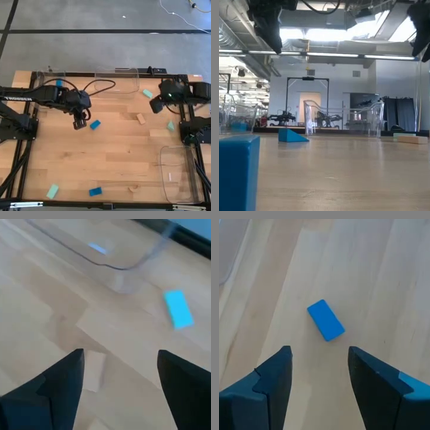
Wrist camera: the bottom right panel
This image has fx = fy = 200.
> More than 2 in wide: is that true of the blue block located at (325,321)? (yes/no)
no
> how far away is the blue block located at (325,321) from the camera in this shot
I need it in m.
0.298 m
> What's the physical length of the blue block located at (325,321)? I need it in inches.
2.6 in
